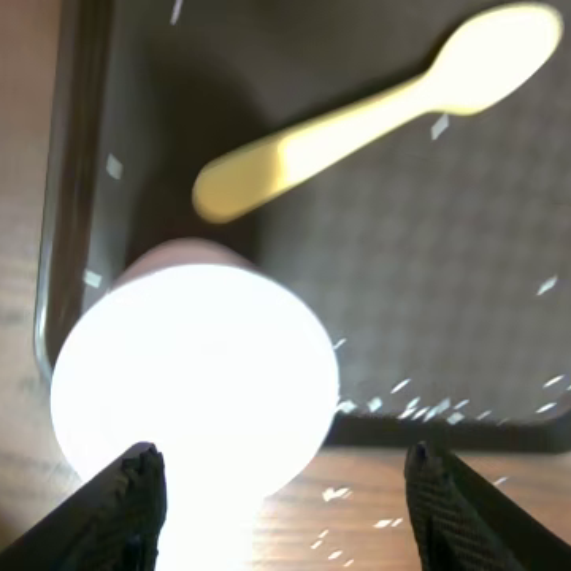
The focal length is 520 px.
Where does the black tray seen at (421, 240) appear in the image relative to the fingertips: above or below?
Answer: The black tray seen at (421, 240) appears above the fingertips in the image.
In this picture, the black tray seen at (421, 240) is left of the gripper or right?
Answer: Right, that's it.
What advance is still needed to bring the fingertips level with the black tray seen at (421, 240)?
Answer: Roughly 15 cm.
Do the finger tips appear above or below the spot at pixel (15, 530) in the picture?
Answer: The finger tips appear above the spot at pixel (15, 530) in the picture.
